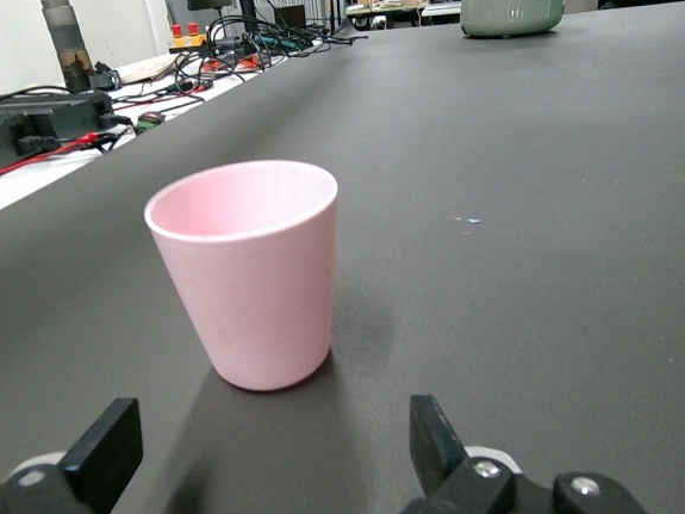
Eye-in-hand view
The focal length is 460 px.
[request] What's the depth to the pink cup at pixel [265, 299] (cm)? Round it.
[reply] Around 17 centimeters.
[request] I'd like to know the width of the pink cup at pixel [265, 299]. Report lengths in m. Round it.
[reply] Somewhere near 0.06 meters.
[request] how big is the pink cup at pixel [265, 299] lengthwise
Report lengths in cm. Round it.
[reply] I'd guess 10 centimeters.
